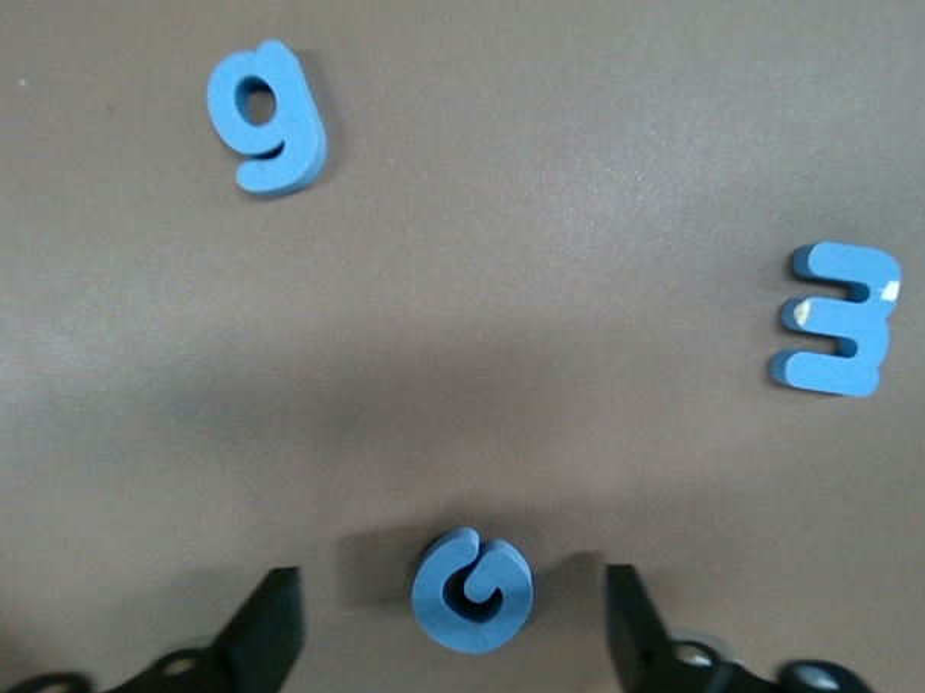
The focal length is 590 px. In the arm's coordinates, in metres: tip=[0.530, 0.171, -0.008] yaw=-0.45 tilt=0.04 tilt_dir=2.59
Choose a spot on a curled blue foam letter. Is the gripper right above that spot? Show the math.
Curled blue foam letter: pixel (470, 589)
Where the gripper would land: (452, 583)
Error right in the image ≈ 0.006 m
Error up in the image ≈ 0.003 m
Image right, in the arm's axes = (cos(yaw), sin(yaw)) = (cos(-0.45), sin(-0.45)) = (0.900, -0.435)
Image up, in the arm's axes = (-sin(yaw), cos(yaw)) = (0.435, 0.900)
Move = error right × image right + error up × image up = 0.006 × (0.900, -0.435) + 0.003 × (0.435, 0.900) = (0.007, 0.000) m
New position = tip + move = (0.530, 0.171) + (0.007, 0.000) = (0.537, 0.171) m
Length of the move = √(0.007² + 0.000²) = 0.007 m
Lined up (within 0.02 m)? 0.007 < 0.02, so yes
